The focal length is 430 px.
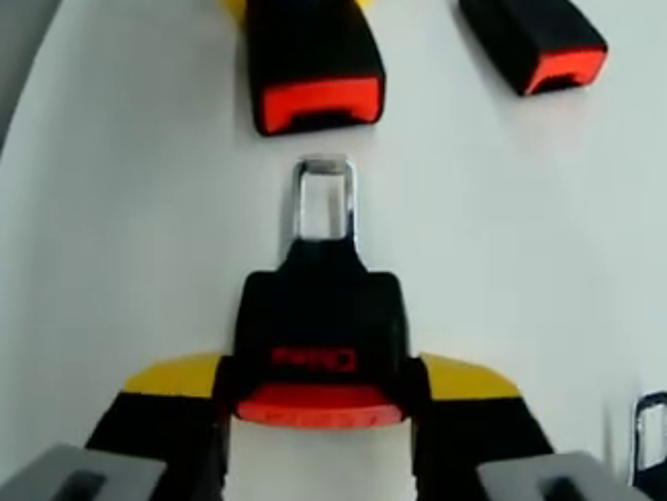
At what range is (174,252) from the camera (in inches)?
5.81

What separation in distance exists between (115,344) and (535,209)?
16.3cm

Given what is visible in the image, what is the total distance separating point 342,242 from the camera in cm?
14.1

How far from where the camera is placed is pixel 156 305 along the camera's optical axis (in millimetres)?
141

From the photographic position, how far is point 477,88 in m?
0.176

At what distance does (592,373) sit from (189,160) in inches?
6.91

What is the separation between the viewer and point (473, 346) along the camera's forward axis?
14.0cm

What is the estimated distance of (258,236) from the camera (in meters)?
0.151

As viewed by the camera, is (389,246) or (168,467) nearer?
(168,467)

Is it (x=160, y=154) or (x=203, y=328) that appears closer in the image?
(x=203, y=328)

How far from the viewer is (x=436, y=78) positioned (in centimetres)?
17.7

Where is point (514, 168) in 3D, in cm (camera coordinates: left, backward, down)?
(-7.4, -16.3, -3.1)

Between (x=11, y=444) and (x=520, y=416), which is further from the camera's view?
(x=11, y=444)

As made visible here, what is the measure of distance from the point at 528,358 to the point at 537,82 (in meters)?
0.114

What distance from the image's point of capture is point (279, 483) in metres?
0.124

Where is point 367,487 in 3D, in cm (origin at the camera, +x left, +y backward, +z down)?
(-1.2, -12.5, 7.7)

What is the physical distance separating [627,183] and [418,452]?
0.154 meters

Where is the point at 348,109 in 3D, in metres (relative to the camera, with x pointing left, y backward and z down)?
(-0.006, -0.153, -0.052)

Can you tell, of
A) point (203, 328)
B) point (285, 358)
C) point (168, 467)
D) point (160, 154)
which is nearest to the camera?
point (168, 467)

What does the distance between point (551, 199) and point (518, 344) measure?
61mm

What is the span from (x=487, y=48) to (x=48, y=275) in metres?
0.217

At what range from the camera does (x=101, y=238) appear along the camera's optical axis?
148 mm

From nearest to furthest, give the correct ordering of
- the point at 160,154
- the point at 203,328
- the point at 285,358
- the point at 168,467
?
the point at 168,467 → the point at 285,358 → the point at 203,328 → the point at 160,154
